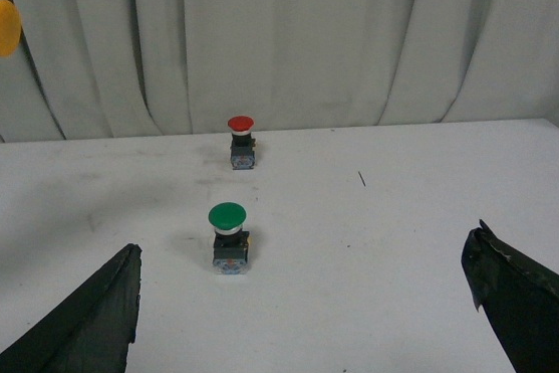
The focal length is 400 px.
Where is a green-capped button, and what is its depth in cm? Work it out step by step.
Position in the image: (228, 216)
Edge pixels: (209, 216), (245, 216)
Span in the image = 245 - 209 = 36 px
True span ≈ 3.6 cm
Distance from the camera = focal length × true span / span in the image = 400 × 3.6 / 36 = 40.0 cm
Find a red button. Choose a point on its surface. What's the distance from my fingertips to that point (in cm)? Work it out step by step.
Where the fingertips would meet: at (287, 245), depth ≈ 10.0 cm
Red button: at (241, 123), depth ≈ 58.5 cm
Forward = object depth - fingertip depth = 58.5 - 10.0 = 48.5 cm
Right of the fingertips ≈ -3.0 cm
Down from the fingertips ≈ -7.0 cm
Total distance = √(forward² + right² + down²) = √(48.5² + (-3.0)² + (-7.0)²) = 49.1 cm
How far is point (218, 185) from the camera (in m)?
0.580
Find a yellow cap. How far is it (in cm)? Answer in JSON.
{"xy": [0, 22], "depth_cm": 29.6}
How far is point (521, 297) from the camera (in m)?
0.082
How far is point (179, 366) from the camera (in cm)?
34.7
